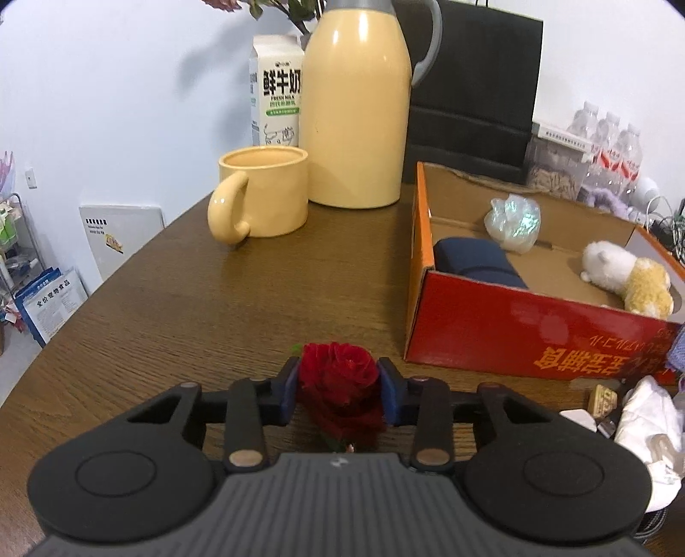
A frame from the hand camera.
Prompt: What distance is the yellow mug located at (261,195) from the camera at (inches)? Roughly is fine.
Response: around 12 inches

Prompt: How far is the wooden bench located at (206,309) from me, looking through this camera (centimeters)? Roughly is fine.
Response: around 24 centimeters

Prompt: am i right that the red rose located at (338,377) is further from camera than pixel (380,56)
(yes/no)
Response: no

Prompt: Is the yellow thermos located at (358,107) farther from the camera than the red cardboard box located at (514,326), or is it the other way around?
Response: the yellow thermos

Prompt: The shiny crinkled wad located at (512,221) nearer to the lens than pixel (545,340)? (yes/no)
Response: no

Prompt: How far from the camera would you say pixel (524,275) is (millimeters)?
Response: around 296 millimeters

